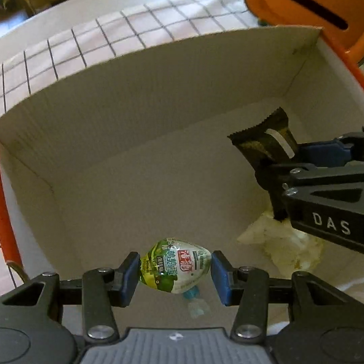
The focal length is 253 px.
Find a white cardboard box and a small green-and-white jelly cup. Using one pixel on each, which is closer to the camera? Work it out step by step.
White cardboard box: at (124, 114), depth ≈ 18.1 cm
Small green-and-white jelly cup: at (175, 266), depth ≈ 13.9 cm
Comparison: 13.9 < 18.1
Closer: small green-and-white jelly cup
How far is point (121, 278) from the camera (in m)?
0.102
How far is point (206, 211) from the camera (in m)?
0.217
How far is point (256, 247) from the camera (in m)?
0.210
